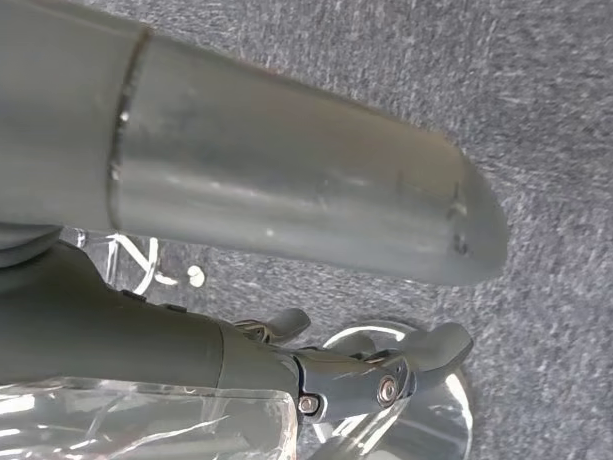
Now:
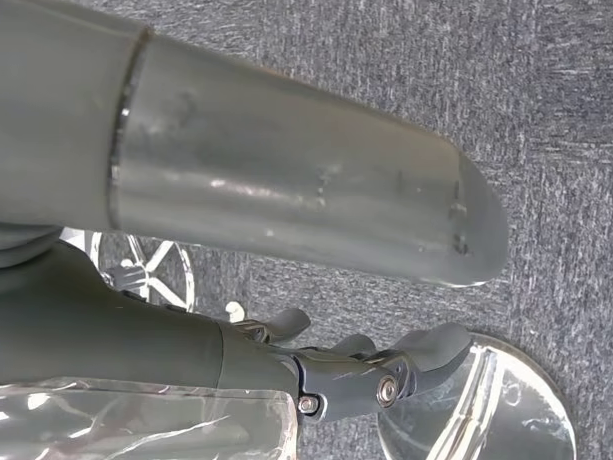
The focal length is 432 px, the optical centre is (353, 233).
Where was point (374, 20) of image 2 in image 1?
[347, 22]
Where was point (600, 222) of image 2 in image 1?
[520, 241]
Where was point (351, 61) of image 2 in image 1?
[322, 58]
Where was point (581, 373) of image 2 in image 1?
[487, 371]
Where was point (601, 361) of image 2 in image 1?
[505, 363]
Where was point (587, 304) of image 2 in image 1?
[500, 311]
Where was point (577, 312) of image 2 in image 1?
[490, 317]
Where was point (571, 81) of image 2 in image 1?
[512, 109]
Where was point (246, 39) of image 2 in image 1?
[230, 20]
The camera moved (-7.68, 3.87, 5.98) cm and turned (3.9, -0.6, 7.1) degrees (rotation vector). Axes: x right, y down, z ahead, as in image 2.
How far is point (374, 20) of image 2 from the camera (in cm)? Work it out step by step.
In image 1: (347, 22)
Lens distortion: small
Corrected for the turn = (347, 22) rotated by (-3.9, 0.6, -7.1) degrees = (328, 59)
Disparity in x = 328 - 374 = -46 px
Pixels from centre = 328 - 353 = -25 px
Depth = (focal length * move right - pixels from centre * move ahead) / disparity = (432 * (-7.68) - (-25) * 5.98) / (-46) = (-3317.76 - (-149.5)) / (-46) = -3168.26 / (-46) = 68.9 cm
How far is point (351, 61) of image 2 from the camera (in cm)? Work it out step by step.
In image 1: (322, 58)
Lens distortion: small
Corrected for the turn = (322, 58) rotated by (-3.9, 0.6, -7.1) degrees = (308, 96)
Disparity in x = 308 - 351 = -43 px
Pixels from centre = 308 - 353 = -45 px
Depth = (focal length * move right - pixels from centre * move ahead) / disparity = (432 * (-7.68) - (-45) * 5.98) / (-43) = (-3317.76 - (-269.1)) / (-43) = -3048.66 / (-43) = 70.9 cm
